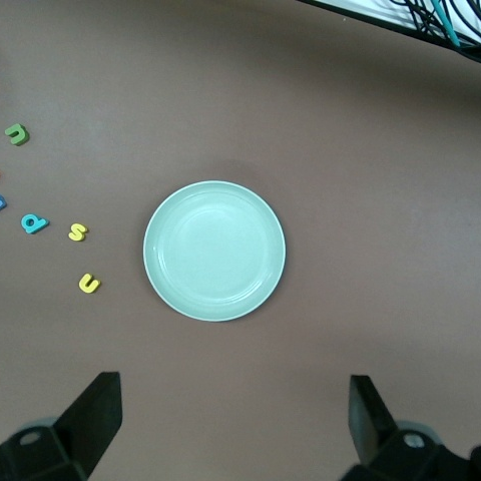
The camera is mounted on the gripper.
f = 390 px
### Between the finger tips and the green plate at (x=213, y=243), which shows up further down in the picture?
the finger tips

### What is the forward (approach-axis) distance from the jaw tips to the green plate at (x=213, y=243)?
approximately 0.405 m

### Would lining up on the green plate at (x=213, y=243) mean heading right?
no

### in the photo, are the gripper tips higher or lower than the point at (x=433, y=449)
higher

